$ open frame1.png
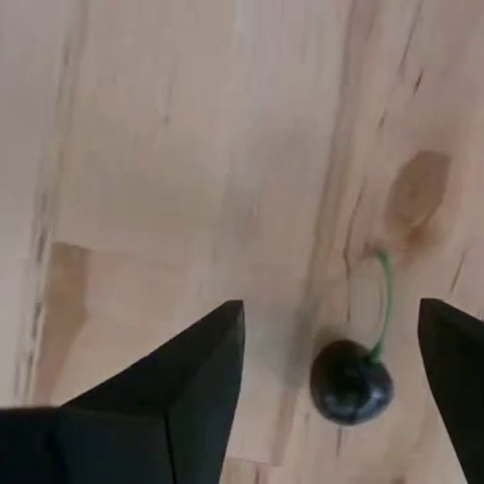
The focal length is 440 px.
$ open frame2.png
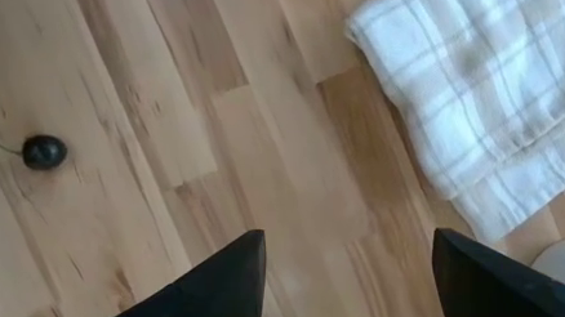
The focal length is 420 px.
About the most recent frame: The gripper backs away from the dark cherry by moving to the right.
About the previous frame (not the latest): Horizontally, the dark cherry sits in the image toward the right.
